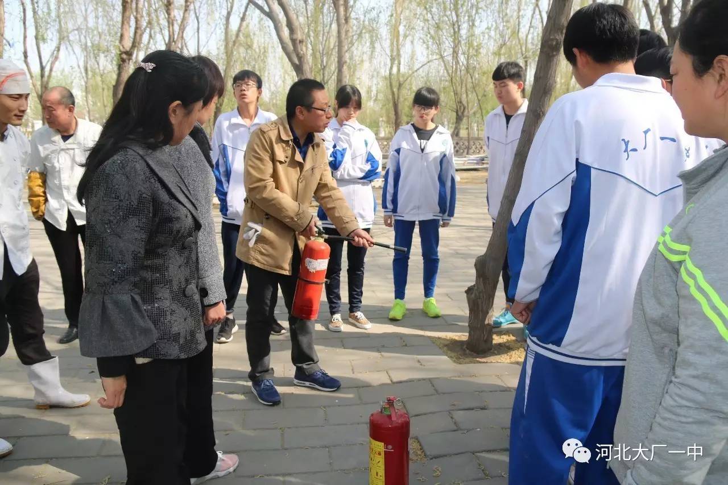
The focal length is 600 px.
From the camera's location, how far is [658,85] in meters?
2.00

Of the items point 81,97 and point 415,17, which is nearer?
point 415,17

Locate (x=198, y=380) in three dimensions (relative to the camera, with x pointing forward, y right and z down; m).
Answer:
(2.51, -0.69, 0.57)

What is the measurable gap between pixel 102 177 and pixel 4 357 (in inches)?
122

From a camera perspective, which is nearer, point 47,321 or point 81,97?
point 47,321

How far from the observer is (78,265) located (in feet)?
15.3

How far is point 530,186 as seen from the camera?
6.57 feet

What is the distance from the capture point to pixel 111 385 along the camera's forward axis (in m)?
1.91

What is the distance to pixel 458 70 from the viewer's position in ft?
94.7

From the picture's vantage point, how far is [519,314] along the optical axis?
217 centimetres

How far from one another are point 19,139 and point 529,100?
309 cm

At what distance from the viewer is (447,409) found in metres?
3.38

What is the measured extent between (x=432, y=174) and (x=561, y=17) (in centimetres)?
182

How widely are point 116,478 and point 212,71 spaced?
194cm

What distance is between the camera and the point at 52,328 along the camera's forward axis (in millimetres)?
4867

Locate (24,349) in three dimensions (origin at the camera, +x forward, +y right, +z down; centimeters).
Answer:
(329, -186, 59)

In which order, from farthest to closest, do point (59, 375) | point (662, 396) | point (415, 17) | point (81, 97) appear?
1. point (81, 97)
2. point (415, 17)
3. point (59, 375)
4. point (662, 396)

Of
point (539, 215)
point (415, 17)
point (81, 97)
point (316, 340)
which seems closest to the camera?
point (539, 215)

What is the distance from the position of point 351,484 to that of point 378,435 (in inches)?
16.8

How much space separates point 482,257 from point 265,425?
1.80m

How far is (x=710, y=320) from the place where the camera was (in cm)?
109

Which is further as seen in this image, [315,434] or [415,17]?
[415,17]

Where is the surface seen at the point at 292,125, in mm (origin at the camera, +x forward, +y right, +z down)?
(3500, -416, -683)
